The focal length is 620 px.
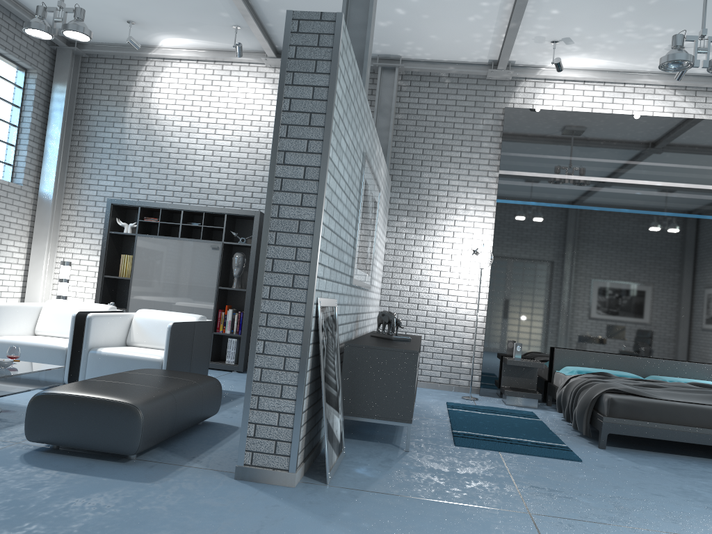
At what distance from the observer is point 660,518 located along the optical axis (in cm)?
325

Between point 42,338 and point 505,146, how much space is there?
5.43m

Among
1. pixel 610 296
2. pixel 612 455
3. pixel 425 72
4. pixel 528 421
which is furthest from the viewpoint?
pixel 425 72

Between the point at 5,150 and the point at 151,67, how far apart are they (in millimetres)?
2119

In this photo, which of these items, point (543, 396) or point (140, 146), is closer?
point (543, 396)

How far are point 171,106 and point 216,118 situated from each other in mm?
652

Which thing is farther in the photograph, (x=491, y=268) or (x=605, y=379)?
(x=491, y=268)

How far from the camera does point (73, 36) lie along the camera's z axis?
18.8ft

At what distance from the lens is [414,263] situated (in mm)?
7653

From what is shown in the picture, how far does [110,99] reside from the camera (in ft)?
27.1

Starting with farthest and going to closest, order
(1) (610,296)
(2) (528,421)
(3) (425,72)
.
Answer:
(3) (425,72) → (1) (610,296) → (2) (528,421)

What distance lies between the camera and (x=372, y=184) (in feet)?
17.7

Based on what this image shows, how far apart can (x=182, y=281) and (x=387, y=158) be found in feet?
9.43

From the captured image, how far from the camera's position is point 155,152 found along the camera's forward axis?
8143mm

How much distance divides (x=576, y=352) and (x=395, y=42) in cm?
414

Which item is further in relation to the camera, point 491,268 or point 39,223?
point 39,223

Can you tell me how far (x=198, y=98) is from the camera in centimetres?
812

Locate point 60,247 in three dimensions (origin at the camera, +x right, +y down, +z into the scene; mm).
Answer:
(-3939, -264, 8209)

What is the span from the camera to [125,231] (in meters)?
7.59

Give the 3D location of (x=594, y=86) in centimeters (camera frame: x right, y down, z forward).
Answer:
(291, -221, 754)

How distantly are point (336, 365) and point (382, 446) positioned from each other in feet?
2.64

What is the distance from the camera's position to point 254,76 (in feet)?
26.4

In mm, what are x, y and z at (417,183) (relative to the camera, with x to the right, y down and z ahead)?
(770, -1039, 7712)
